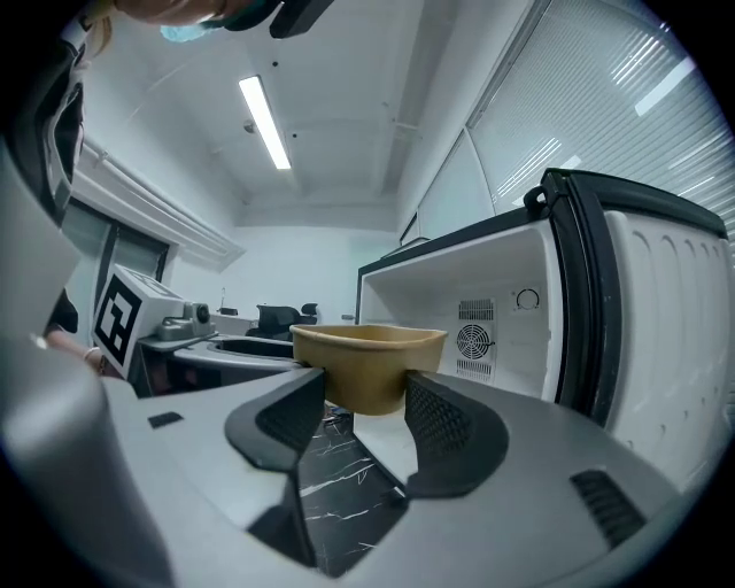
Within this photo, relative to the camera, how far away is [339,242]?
2.853m

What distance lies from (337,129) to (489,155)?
2.191 m

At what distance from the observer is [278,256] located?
2718 mm

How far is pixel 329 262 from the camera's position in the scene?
9.111ft

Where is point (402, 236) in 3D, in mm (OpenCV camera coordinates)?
(551, -837, 2691)

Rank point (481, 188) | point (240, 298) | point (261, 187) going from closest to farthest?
point (481, 188), point (240, 298), point (261, 187)

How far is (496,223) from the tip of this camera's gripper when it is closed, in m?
0.217

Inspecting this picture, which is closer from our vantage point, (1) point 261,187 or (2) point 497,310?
(2) point 497,310

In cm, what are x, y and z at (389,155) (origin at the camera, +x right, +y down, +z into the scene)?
(32.1, -196.4, 219.5)

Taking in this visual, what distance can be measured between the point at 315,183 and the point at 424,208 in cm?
229.8

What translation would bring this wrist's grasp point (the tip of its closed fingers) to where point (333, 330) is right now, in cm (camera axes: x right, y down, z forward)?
(-2.6, -1.3, 5.4)

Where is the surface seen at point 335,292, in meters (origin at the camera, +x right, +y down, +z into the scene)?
(-0.509, 0.065, 2.699)

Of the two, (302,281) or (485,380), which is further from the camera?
(302,281)

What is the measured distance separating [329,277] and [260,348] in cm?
263.2

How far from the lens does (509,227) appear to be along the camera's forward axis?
15.9 centimetres

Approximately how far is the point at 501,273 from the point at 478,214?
85.3cm

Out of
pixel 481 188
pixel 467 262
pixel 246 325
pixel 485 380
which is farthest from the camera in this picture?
pixel 246 325

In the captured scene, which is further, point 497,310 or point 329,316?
point 329,316

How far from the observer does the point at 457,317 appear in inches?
16.31

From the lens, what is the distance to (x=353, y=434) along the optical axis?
14.97 inches

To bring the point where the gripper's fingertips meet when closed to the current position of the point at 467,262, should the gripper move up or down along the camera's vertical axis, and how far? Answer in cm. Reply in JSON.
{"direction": "up", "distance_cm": 9.2}

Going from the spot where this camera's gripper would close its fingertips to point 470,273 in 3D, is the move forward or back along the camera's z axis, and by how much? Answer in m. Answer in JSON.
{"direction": "forward", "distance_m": 0.177}

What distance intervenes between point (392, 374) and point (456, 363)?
1.288ft

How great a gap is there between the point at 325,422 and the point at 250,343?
1.598 feet

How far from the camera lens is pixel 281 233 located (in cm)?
280.0

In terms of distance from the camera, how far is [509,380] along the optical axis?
0.915ft

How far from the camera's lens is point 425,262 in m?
0.277
